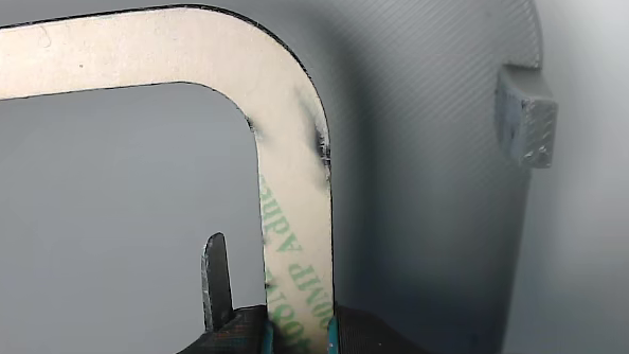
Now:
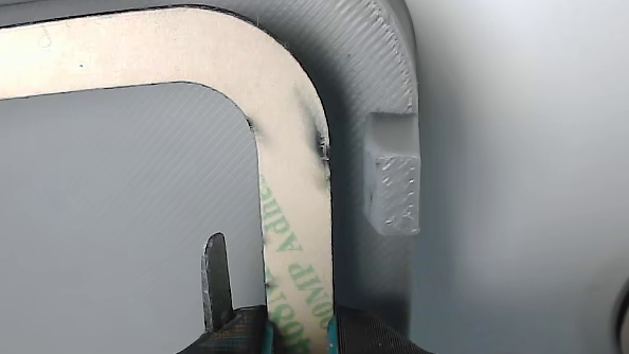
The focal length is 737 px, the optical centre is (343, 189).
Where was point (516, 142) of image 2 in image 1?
[602, 105]
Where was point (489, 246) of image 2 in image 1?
[572, 199]
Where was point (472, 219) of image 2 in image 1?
[559, 173]
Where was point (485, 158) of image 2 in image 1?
[574, 118]
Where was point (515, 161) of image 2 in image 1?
[600, 122]
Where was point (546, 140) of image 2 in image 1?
[628, 105]
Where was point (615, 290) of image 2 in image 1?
out of view
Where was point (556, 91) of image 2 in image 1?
out of view
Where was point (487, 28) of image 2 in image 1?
[582, 1]
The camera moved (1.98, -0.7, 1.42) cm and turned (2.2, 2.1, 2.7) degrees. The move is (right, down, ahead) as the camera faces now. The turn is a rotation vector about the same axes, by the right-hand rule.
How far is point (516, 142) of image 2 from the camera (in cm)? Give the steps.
Same point in image 1: (602, 105)
Lens distortion: too large to triangulate
Estimated depth ≈ 17.2 cm
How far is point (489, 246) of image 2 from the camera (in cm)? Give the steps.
Same point in image 1: (572, 199)
Lens distortion: too large to triangulate
Estimated depth ≈ 18.2 cm
